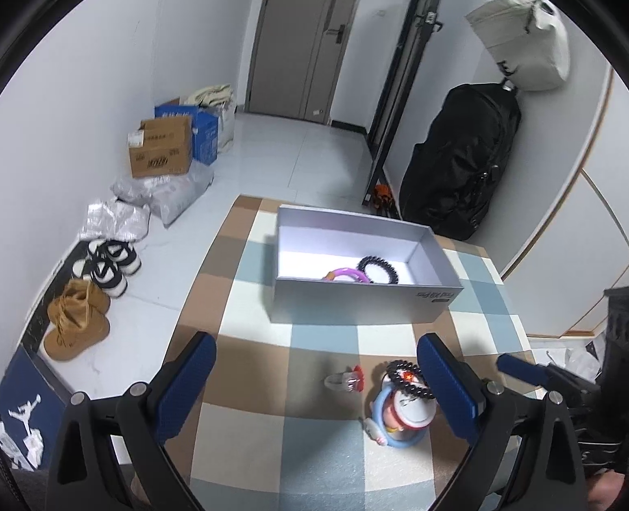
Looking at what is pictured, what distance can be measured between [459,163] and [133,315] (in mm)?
939

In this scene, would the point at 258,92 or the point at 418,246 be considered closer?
the point at 418,246

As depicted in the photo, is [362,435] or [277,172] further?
[277,172]

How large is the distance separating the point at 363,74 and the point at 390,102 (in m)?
0.482

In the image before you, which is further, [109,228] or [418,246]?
[109,228]

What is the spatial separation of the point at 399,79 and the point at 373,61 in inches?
18.29

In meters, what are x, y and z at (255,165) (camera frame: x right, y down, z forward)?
(-0.333, -0.515, 1.342)

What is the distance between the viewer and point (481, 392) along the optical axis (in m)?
0.059

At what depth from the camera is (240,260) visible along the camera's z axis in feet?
0.868

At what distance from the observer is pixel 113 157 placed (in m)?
0.718

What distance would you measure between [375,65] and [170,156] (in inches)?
79.13

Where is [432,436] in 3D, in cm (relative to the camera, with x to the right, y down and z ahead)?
(10.4, 15.7, 15.8)

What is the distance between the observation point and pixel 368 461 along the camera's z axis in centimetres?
14.0

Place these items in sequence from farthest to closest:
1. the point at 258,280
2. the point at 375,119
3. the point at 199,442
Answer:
the point at 375,119, the point at 258,280, the point at 199,442

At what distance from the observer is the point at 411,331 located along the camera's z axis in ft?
0.793

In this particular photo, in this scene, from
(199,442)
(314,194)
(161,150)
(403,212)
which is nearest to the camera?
(199,442)

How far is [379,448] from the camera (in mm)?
150

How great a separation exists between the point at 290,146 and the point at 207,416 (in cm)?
175.7

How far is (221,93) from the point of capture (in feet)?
3.554

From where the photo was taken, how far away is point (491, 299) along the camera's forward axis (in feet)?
0.988

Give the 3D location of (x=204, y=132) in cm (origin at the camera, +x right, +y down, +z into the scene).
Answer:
(-54.3, -61.6, 104.9)

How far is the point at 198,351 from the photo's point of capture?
0.086 m

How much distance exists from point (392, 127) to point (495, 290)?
0.837 metres
